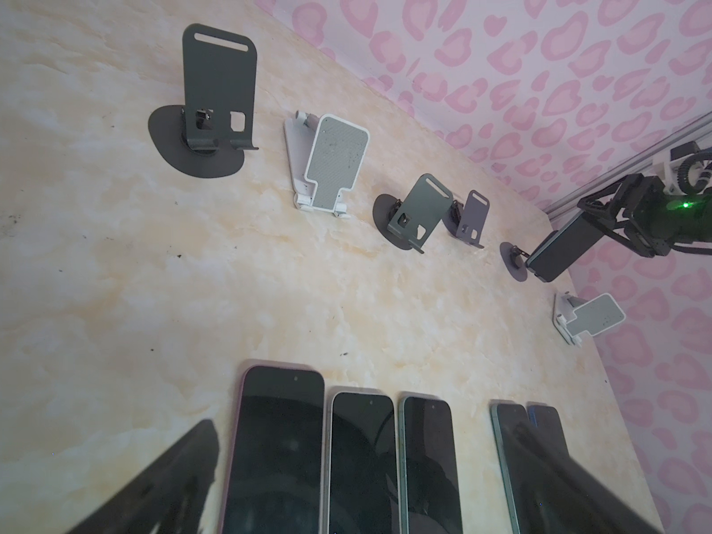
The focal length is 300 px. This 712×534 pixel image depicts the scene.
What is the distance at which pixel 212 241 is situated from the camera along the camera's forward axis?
0.895 feet

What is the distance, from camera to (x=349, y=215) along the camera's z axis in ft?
1.215

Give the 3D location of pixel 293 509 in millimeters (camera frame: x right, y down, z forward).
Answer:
(-46, 167, 221)

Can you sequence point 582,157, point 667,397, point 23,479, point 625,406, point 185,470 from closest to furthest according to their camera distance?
1. point 185,470
2. point 23,479
3. point 667,397
4. point 625,406
5. point 582,157

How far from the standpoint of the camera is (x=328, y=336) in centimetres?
30.1

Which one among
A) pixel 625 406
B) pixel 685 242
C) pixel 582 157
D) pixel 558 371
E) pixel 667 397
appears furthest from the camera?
pixel 582 157

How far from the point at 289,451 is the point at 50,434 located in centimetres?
14.4

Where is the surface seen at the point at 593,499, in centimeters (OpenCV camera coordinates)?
(4.9, 4.5, 6.1)

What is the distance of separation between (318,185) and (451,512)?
34.1 cm

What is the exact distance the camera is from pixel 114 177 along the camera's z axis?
248 mm

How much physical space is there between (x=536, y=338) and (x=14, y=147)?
2.237 ft

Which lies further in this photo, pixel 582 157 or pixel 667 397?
pixel 582 157

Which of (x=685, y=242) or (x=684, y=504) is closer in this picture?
(x=685, y=242)

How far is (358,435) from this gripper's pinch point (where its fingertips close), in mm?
198

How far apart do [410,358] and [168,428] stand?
239 mm

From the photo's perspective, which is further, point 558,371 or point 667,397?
point 667,397

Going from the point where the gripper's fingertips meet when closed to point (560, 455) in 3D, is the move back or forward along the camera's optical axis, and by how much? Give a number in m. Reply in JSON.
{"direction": "back", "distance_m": 0.021}

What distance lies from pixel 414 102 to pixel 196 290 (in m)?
0.560

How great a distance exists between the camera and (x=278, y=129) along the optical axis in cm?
37.6

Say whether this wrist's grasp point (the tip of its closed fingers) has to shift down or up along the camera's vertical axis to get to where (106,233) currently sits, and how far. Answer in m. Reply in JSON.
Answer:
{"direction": "up", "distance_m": 0.074}

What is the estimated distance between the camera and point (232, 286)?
0.877 feet

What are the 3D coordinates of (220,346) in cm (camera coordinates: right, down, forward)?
(-10.9, 6.0, 24.3)

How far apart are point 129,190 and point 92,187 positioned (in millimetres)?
23

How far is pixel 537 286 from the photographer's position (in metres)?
0.623

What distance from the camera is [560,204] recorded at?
0.849 m

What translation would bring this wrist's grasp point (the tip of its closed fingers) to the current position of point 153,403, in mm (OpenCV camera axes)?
(-138, 36, 112)

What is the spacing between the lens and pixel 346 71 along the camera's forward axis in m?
0.529
